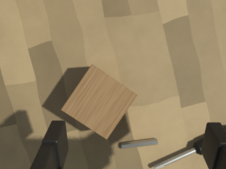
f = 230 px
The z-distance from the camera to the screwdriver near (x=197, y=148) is twenty-three centimetres.
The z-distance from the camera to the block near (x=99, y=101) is nineteen centimetres.
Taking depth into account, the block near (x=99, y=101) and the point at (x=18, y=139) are ten centimetres apart.
